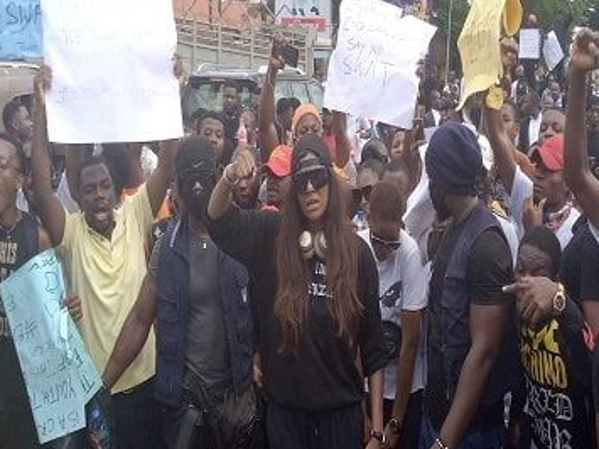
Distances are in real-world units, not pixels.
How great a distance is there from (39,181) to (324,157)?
4.46 ft

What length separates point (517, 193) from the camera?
4.64 meters

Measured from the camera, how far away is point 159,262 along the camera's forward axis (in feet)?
14.3

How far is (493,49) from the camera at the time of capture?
4292 mm

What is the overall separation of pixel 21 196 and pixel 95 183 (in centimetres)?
199

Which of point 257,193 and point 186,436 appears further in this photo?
point 257,193

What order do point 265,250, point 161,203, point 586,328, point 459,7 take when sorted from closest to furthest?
point 586,328 < point 265,250 < point 161,203 < point 459,7

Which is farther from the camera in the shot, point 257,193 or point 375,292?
point 257,193

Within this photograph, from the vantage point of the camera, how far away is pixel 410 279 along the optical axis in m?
4.22

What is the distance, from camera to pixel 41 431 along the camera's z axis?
14.1 ft

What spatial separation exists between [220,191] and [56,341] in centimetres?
107

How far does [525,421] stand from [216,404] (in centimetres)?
131

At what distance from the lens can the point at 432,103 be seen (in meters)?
14.3

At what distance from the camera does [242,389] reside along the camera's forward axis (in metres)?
4.27

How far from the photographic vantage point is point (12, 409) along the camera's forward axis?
4452 mm

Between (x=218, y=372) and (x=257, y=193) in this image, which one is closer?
(x=218, y=372)

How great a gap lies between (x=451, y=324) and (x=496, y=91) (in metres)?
1.19

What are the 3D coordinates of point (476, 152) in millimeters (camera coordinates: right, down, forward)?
(669, -271, 3788)

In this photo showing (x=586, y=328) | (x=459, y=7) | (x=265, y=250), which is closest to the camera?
(x=586, y=328)

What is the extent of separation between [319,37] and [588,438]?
2544cm

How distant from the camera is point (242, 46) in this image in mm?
30308

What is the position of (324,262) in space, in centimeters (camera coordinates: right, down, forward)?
(10, 15, 390)

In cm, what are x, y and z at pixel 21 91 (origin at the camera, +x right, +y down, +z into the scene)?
(-427, -204, 1583)
